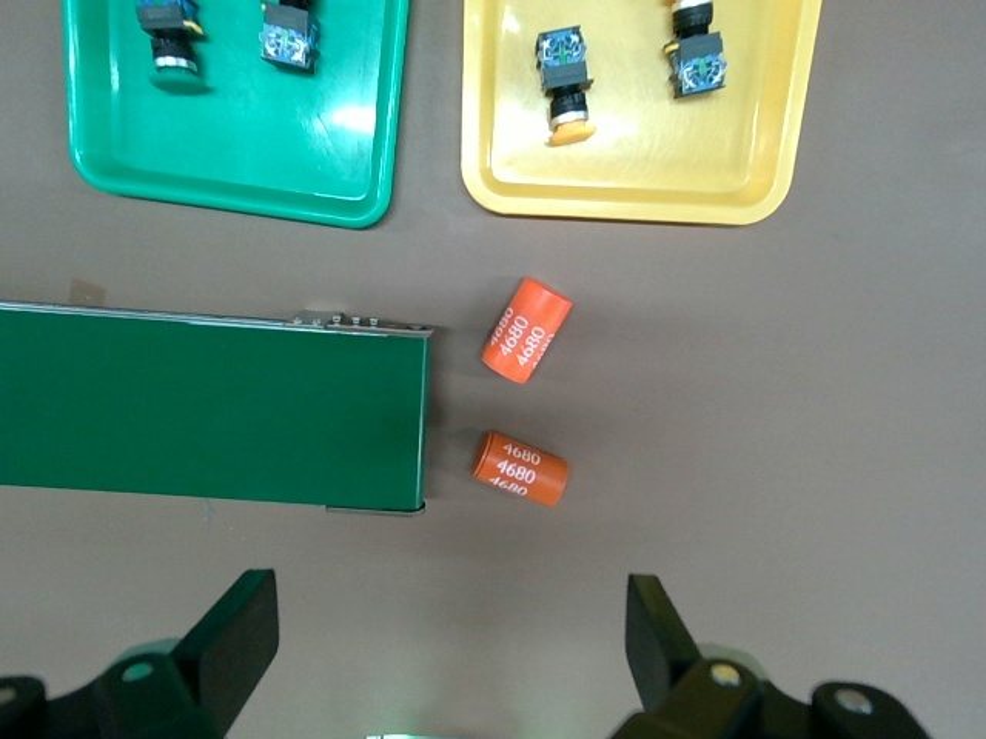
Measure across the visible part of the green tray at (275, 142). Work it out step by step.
Physical size ≈ 25.5 cm
Opposite edges: (68, 113), (398, 113)
Apparent size = 398 − 68 = 330 px
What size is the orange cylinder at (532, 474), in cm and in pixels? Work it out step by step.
Physical size ≈ 8.4 cm
Opposite edges: (478, 452), (564, 487)
Apparent size = √((564 − 478)² + (487 − 452)²) = 93 px
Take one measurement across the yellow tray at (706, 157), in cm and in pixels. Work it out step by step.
Physical size ≈ 26.5 cm
Opposite edges: (462, 105), (801, 113)
Apparent size = √((801 − 462)² + (113 − 105)²) = 339 px
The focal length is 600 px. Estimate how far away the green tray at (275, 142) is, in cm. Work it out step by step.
Depth = focal length × physical size ÷ apparent size = 600 × 25.5 ÷ 330 = 46.4 cm
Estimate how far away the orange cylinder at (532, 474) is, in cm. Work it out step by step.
Depth = focal length × physical size ÷ apparent size = 600 × 8.4 ÷ 93 = 54.2 cm
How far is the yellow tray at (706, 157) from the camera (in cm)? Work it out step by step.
Depth = focal length × physical size ÷ apparent size = 600 × 26.5 ÷ 339 = 46.9 cm
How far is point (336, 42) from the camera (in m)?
0.468
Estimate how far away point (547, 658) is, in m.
0.628
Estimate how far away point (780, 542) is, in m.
0.593
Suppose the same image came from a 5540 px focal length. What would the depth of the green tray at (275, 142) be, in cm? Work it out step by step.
Depth = focal length × physical size ÷ apparent size = 5540 × 25.5 ÷ 330 = 428.1 cm
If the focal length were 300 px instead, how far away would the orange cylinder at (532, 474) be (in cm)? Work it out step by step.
Depth = focal length × physical size ÷ apparent size = 300 × 8.4 ÷ 93 = 27.1 cm
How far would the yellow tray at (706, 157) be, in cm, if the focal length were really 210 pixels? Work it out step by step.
Depth = focal length × physical size ÷ apparent size = 210 × 26.5 ÷ 339 = 16.4 cm
